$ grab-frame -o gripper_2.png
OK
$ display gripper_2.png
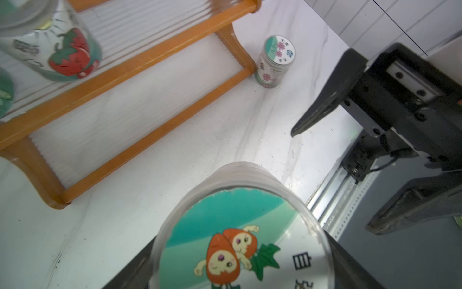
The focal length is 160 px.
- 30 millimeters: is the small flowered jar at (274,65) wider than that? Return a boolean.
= true
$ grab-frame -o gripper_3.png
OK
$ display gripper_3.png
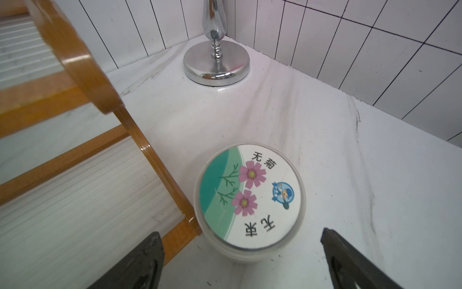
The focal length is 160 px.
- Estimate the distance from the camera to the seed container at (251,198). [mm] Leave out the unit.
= 112
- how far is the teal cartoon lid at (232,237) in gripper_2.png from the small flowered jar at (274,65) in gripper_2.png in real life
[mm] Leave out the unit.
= 372
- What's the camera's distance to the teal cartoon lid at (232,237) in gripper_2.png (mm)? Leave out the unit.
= 66
